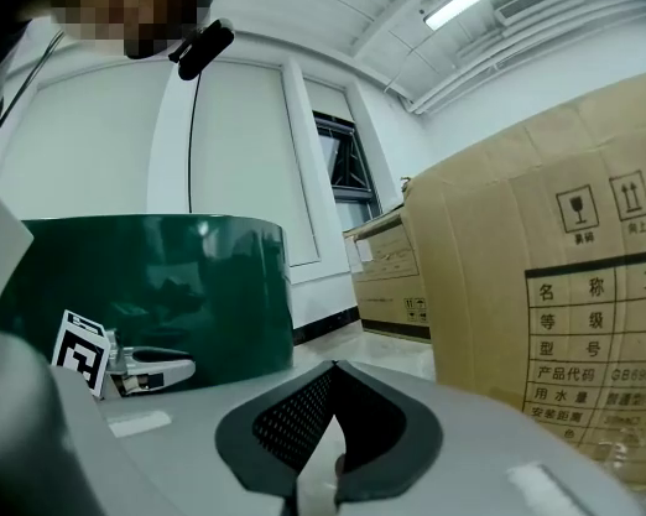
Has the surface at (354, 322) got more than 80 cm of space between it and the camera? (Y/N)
Y
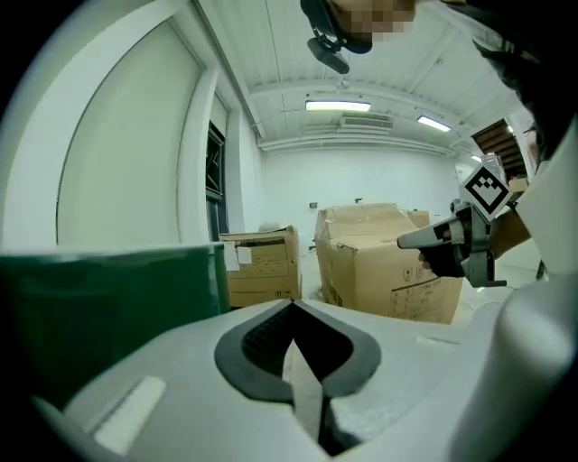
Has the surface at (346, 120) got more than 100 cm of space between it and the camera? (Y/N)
Y
